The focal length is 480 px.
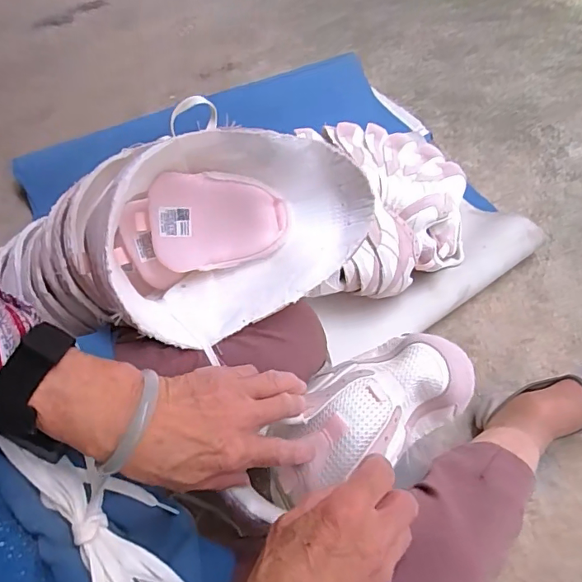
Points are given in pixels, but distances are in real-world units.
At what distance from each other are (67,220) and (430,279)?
603 millimetres

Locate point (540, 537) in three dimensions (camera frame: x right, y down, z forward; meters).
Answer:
(0.339, 0.336, 0.652)

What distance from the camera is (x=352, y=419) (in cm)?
36.7

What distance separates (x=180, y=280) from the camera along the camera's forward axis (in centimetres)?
41.5

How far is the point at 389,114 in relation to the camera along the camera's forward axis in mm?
1139

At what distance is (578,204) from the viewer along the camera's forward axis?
0.990 meters

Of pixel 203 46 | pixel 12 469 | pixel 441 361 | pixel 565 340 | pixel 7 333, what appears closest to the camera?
pixel 7 333

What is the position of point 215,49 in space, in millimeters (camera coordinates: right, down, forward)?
(-198, -633, 1257)

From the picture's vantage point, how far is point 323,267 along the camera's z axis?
371mm

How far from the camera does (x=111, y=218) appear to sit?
316 millimetres

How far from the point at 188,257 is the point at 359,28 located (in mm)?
1165

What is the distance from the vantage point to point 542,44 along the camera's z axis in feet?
4.233

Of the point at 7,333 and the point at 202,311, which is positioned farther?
the point at 202,311

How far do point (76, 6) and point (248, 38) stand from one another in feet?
1.572

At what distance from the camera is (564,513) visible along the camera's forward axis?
2.195 ft

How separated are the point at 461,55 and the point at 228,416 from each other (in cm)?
126.6

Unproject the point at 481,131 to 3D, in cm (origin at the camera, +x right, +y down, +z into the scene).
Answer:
(43.7, -36.5, 109.8)

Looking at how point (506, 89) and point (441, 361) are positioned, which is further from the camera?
point (506, 89)

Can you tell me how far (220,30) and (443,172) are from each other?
806 millimetres

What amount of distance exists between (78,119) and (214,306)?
92.9 cm

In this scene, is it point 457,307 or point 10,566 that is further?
point 457,307

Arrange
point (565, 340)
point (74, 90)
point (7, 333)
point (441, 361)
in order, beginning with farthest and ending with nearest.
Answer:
1. point (74, 90)
2. point (565, 340)
3. point (441, 361)
4. point (7, 333)

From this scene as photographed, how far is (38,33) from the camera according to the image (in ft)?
4.210
